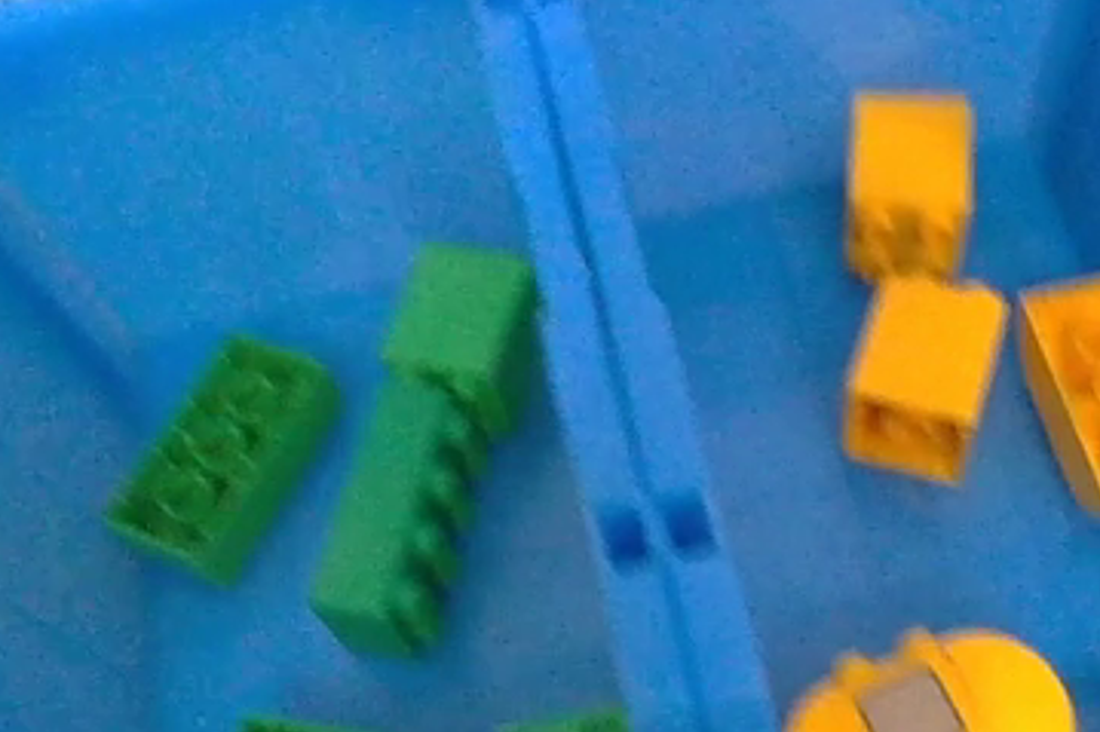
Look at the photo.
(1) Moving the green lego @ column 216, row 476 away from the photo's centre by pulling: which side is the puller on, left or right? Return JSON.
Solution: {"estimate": "left"}
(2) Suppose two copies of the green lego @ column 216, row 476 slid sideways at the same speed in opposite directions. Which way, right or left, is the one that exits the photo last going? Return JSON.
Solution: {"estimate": "right"}
